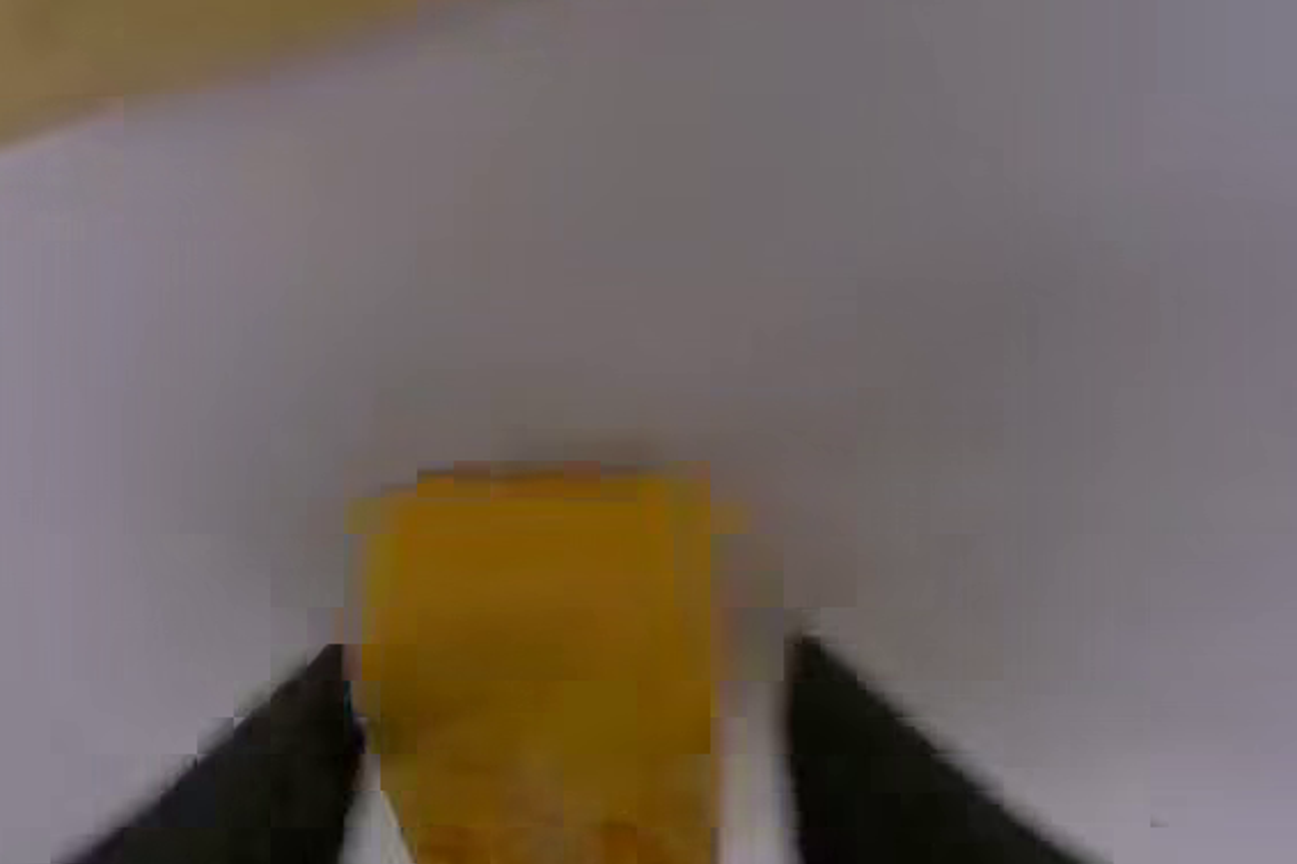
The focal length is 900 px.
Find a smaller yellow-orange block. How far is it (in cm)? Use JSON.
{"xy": [546, 613], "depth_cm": 7.4}
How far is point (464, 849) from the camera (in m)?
0.082
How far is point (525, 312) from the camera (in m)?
0.081
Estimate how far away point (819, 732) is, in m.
0.079
